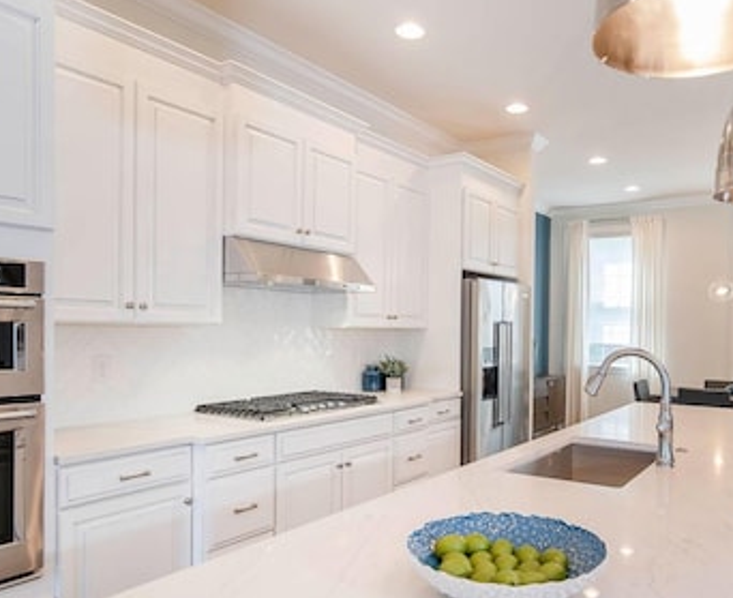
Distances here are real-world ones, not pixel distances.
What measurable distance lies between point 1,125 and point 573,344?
675 cm

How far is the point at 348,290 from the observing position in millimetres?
3685

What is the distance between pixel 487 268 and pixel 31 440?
129 inches

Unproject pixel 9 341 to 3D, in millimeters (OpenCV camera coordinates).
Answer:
(-1065, 133, 1949)

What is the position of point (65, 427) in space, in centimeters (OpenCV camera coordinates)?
(-121, 52, 259)

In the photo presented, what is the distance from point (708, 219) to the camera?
705cm

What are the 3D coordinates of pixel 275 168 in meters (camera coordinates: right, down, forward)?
(-0.44, -0.63, 3.20)

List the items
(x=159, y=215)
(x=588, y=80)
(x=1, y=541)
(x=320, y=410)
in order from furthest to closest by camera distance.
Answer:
1. (x=588, y=80)
2. (x=320, y=410)
3. (x=159, y=215)
4. (x=1, y=541)

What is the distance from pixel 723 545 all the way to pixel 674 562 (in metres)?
0.18

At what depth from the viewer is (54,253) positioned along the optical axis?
212 cm

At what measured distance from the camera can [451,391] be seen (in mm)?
4212

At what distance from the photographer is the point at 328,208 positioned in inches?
139

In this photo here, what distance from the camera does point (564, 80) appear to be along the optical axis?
388 centimetres

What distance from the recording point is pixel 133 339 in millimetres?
2870

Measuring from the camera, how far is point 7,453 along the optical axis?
1928 mm

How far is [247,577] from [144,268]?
5.71 feet

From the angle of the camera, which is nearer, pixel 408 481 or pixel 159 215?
pixel 159 215

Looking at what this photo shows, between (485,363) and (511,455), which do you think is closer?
(511,455)

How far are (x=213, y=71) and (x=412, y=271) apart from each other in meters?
1.87

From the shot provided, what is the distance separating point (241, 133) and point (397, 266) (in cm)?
146

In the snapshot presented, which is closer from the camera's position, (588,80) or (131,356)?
(131,356)

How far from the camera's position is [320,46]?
3.49 meters

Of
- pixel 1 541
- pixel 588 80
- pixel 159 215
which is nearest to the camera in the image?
pixel 1 541
